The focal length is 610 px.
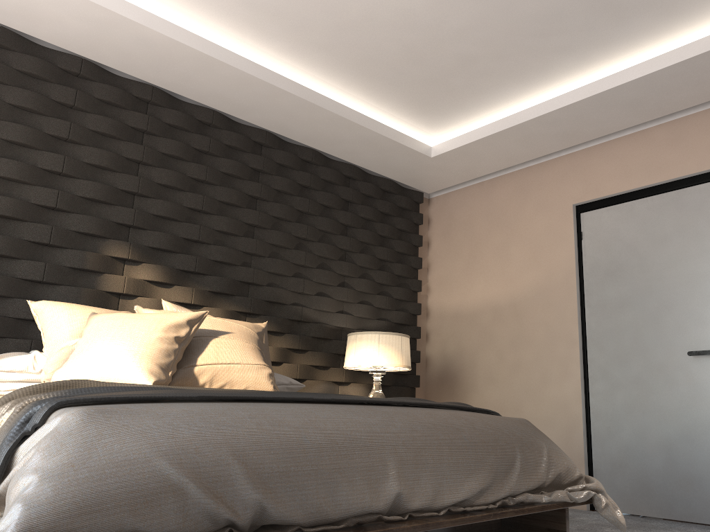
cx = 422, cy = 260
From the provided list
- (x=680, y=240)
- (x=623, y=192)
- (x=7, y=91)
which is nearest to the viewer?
(x=7, y=91)

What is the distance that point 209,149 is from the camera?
3.93m

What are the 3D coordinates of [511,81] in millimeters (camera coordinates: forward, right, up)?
(3953, 580, 1158)

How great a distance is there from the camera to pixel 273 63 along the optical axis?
380 centimetres

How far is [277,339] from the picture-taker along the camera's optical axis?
4.11 metres

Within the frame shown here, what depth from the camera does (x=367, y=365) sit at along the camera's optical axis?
3.96 meters

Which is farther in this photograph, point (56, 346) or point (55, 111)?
point (55, 111)

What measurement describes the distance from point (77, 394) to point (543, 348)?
3.31m

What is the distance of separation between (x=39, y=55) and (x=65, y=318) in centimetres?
160

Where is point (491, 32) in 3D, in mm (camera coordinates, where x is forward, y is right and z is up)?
(3455, 393, 1291)

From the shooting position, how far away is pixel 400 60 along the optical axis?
3.75 metres

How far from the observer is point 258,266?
4102 millimetres

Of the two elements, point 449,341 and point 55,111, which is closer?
point 55,111

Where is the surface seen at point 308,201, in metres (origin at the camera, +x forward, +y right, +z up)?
(4.45, -0.83, 0.42)

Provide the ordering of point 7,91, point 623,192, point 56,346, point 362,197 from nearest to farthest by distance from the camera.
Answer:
point 56,346 < point 7,91 < point 623,192 < point 362,197

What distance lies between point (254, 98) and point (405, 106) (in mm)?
1045

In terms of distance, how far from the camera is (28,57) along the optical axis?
10.7 feet

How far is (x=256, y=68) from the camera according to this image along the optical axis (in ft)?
11.9

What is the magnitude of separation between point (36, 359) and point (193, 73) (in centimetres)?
183

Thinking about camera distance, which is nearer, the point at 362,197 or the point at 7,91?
the point at 7,91

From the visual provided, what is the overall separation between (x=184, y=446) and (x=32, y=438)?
0.34 m

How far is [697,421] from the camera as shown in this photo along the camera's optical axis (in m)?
3.61

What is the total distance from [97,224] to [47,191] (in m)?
0.29
